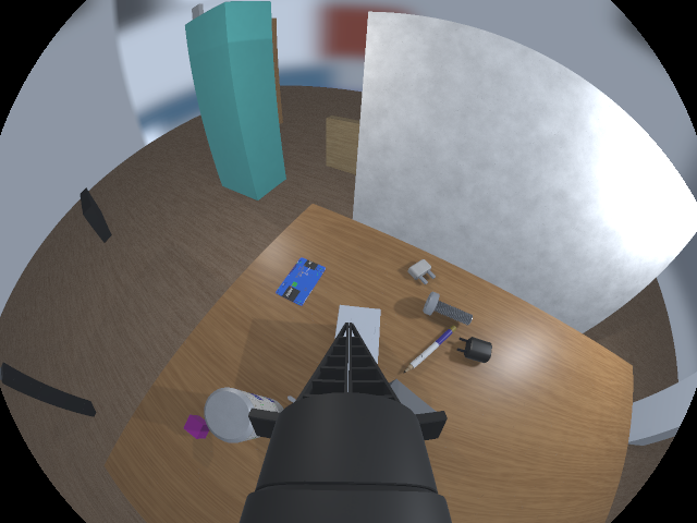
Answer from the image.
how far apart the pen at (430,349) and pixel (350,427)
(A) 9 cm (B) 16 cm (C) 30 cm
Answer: (C)
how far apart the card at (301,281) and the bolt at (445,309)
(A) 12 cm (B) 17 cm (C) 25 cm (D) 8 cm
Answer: (C)
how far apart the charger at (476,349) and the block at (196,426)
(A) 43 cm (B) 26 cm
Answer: (A)
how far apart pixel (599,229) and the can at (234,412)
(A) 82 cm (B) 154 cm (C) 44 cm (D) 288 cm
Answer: (A)
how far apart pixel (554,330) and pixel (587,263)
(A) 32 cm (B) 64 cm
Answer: (A)
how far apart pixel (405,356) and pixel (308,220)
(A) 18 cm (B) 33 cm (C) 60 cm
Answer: (B)
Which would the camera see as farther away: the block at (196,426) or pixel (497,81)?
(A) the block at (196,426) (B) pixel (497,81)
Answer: (B)
